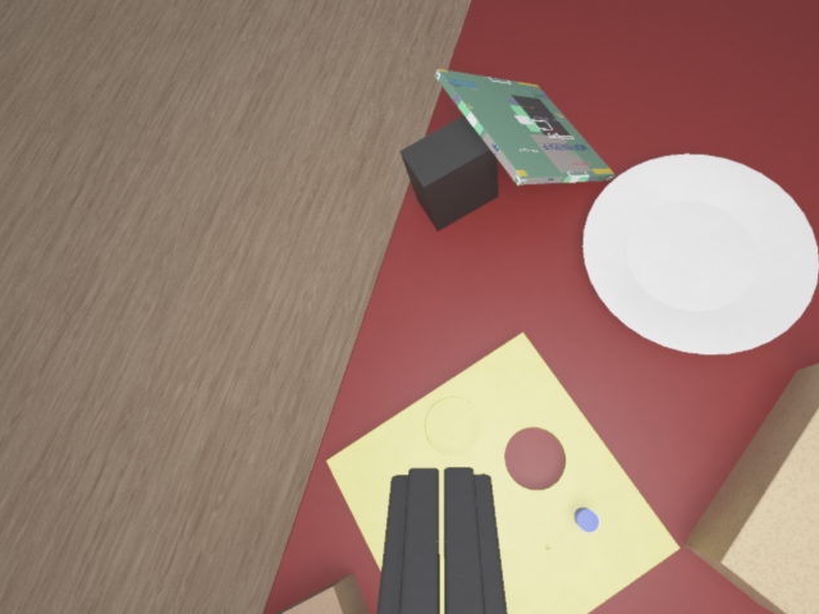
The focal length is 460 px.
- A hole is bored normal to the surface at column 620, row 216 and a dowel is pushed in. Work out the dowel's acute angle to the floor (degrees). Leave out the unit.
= 70
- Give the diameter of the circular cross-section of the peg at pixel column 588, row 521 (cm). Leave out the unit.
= 1.6
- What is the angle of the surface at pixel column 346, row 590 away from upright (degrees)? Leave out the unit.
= 0
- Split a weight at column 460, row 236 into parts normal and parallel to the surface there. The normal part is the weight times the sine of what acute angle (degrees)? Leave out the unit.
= 90
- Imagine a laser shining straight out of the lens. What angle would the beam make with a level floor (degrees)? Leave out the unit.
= 68
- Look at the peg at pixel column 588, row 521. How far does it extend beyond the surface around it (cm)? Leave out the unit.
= 2.2
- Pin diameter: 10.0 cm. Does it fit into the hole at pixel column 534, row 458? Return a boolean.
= False
